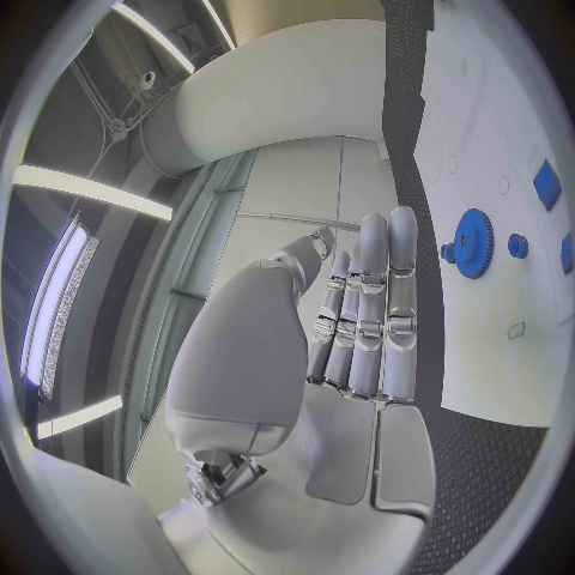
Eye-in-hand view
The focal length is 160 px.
Farther one, point (388, 199) or point (212, 153)?
Point (212, 153).
Estimate the true distance between point (241, 231) and point (149, 349).
1.29 m.
Need the camera-distance difference: point (181, 169) minus point (149, 349).
0.30 m.
Point (374, 165) is how far from the camera?
1.22 m.
How far is point (241, 231) from where the picture was taken?
1.35 m.
Report the depth value at point (150, 321).
1.20 m.
Measure point (212, 153) to point (150, 321), straight line.
1.50 m.
For the log: distance between point (374, 165) and point (181, 169)?
2.09 m.
